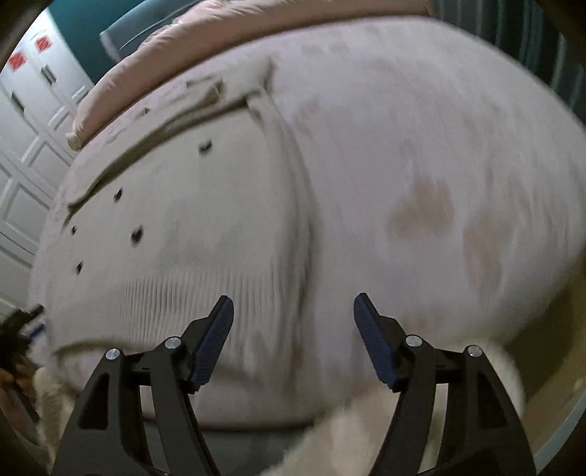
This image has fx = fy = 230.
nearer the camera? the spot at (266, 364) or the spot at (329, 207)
spot at (266, 364)
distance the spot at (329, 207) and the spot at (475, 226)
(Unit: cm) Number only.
11.3
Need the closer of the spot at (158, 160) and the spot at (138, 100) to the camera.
spot at (158, 160)
